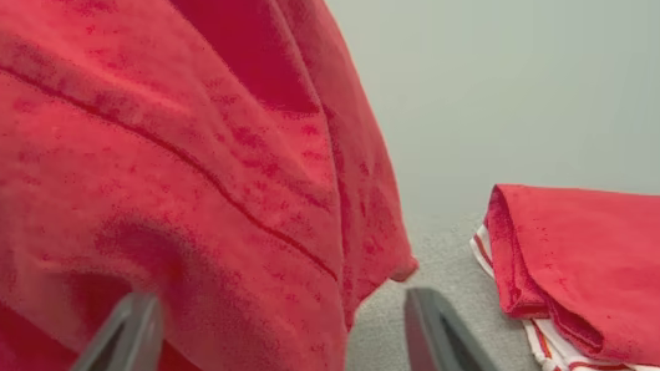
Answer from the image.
Which one is more in the foreground, the garment near (86,137) or pixel (572,158)?
=> The closer one is the garment near (86,137).
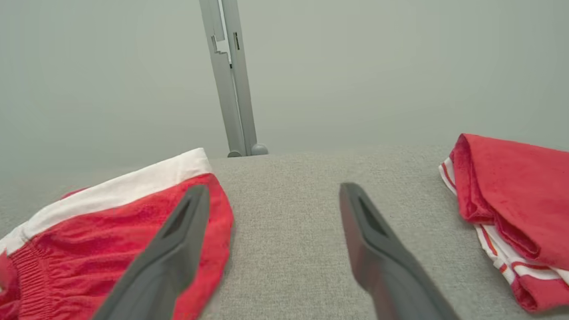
Which one is more in the foreground, the jersey near (568,215) or the shorts near (96,256)?
=> The closer one is the shorts.
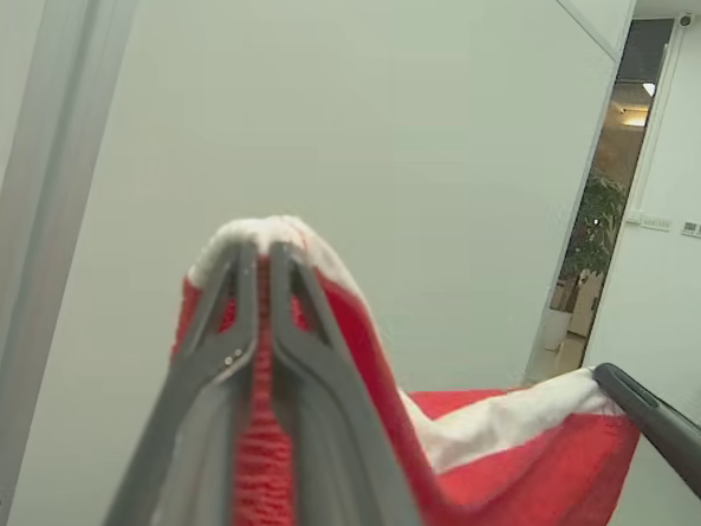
Which one is more in the foreground, pixel (284,153) or pixel (655,134)?
=> The closer one is pixel (284,153).
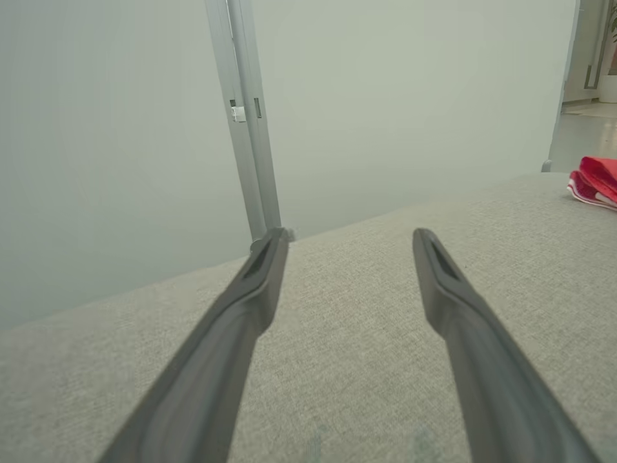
Which one is more in the foreground, pixel (35,214) or pixel (561,20)?
=> The closer one is pixel (35,214).
